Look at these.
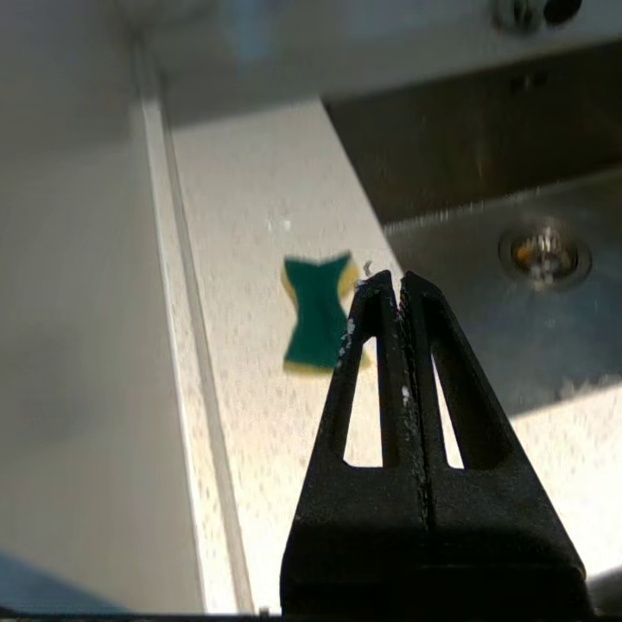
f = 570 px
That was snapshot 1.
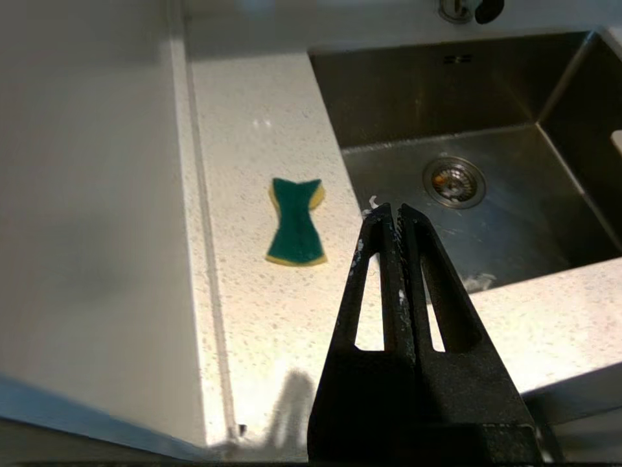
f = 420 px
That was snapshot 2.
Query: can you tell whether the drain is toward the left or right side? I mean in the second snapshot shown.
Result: right
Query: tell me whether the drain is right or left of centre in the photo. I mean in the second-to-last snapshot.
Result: right
